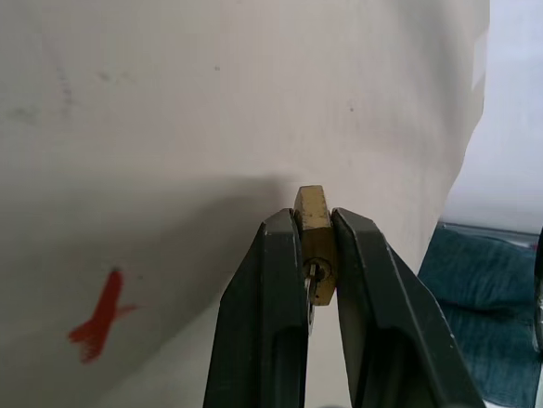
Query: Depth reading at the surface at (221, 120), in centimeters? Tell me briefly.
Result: About 8.7 cm.
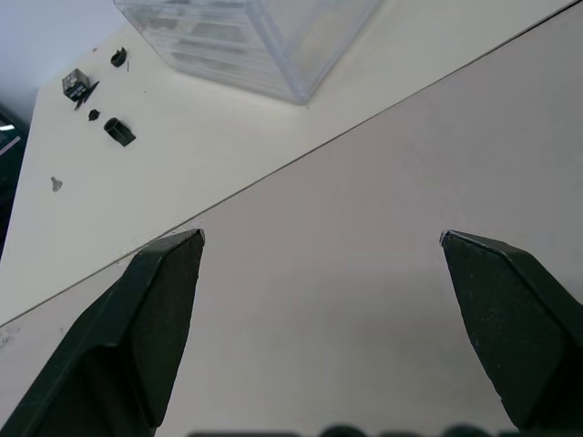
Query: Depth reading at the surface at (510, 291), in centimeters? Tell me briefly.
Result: About 7.2 cm.
